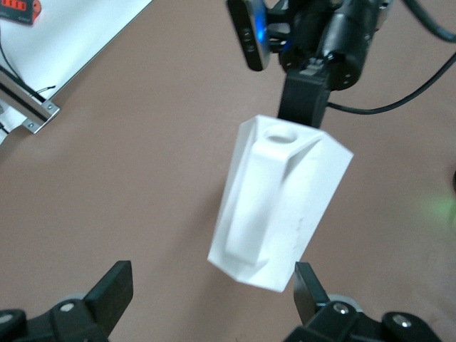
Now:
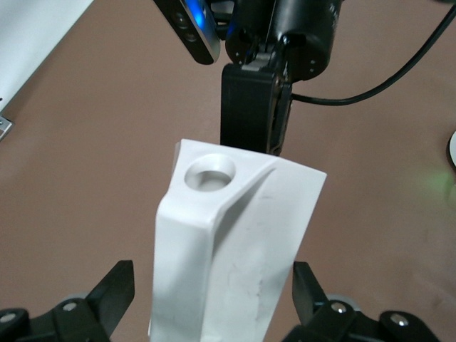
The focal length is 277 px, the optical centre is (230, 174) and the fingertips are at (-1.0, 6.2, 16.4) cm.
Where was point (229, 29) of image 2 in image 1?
[285, 45]
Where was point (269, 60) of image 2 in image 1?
[318, 70]
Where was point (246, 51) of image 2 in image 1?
[300, 62]
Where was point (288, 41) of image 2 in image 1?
[332, 57]
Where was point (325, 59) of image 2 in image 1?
[358, 74]
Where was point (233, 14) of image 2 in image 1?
[290, 34]
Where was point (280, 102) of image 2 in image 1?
[320, 102]
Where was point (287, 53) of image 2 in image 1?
[330, 67]
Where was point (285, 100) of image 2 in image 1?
[324, 102]
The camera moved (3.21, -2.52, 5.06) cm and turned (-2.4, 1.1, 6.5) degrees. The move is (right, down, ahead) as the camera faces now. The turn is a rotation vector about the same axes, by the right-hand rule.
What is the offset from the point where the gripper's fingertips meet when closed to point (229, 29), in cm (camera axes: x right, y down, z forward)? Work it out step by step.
In image 1: (285, 45)
Lens distortion: small
Without the rotation = (285, 45) rotated by (2.4, -1.1, -6.5) degrees = (265, 26)
Parallax in x = 265 - 229 = 36 px
Pixels from centre = 265 - 230 = 35 px
Depth = (focal length · move right - pixels from centre · move ahead) / parallax = (277 · 3.21 - 35 · 5.06) / 36 = (889.17 - 177.1) / 36 = 712.07 / 36 = 19.8 cm
Right of the camera = (x - centre x) · depth / focal length = (229 - 230) · 19.8 / 277 = -0.1 cm
Down from the camera = (y - centre y) · depth / focal length = (29 - 174) · 19.8 / 277 = -10.4 cm
Offset = (right, down, depth) - fingertips = (-0.1, -10.4, 19.8) - (-1.0, 6.2, 16.4) = (0.9, -16.6, 3.4) cm
Is that point where the fingertips would close? no
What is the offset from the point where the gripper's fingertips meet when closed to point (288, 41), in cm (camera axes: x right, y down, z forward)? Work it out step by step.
In image 1: (332, 57)
Lens distortion: small
Without the rotation = (332, 57) rotated by (2.4, -1.1, -6.5) degrees = (313, 33)
Parallax in x = 313 - 288 = 25 px
Pixels from centre = 313 - 230 = 83 px
Depth = (focal length · move right - pixels from centre · move ahead) / parallax = (277 · 3.21 - 83 · 5.06) / 25 = (889.17 - 419.98) / 25 = 469.19 / 25 = 18.8 cm
Right of the camera = (x - centre x) · depth / focal length = (288 - 230) · 18.8 / 277 = 3.9 cm
Down from the camera = (y - centre y) · depth / focal length = (41 - 174) · 18.8 / 277 = -9.0 cm
Offset = (right, down, depth) - fingertips = (3.9, -9.0, 18.8) - (-1.0, 6.2, 16.4) = (4.9, -15.2, 2.4) cm
Is that point where the fingertips would close? no
